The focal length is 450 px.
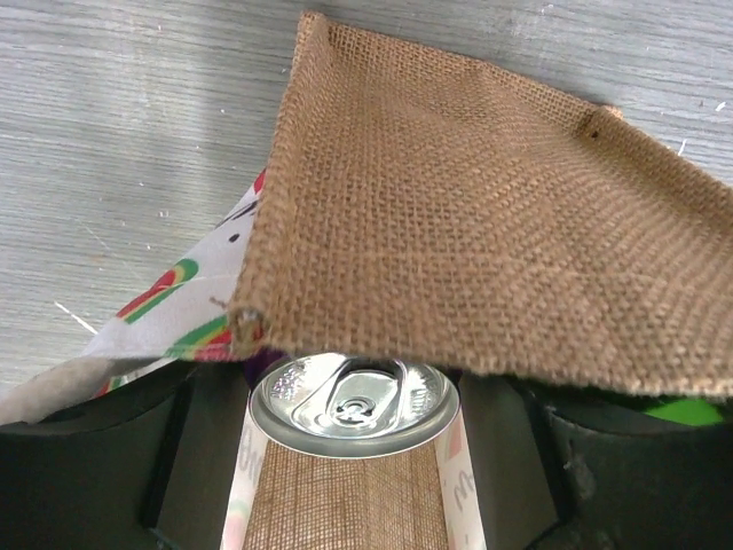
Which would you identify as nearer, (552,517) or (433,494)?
(552,517)

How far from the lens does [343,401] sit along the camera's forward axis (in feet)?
0.384

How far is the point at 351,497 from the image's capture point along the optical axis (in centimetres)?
20.7

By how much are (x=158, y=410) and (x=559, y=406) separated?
0.071 metres

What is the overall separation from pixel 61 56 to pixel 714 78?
27.4 centimetres

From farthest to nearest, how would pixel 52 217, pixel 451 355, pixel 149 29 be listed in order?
pixel 52 217
pixel 149 29
pixel 451 355

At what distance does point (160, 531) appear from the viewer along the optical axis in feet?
0.267

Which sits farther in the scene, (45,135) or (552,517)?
(45,135)

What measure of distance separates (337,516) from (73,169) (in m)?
0.202

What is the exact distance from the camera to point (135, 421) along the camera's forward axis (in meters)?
0.073

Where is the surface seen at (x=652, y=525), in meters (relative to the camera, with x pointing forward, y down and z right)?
(0.052, 0.028, 0.034)

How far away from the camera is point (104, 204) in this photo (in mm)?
221

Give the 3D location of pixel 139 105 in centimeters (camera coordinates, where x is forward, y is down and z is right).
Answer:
(19.4, -7.6, -9.6)

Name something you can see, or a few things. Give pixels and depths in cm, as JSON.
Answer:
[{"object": "beverage can", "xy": [353, 401], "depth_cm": 11.8}]

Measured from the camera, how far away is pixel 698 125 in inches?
7.94

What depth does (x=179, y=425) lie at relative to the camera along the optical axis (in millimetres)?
89

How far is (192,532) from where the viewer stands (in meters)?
0.096
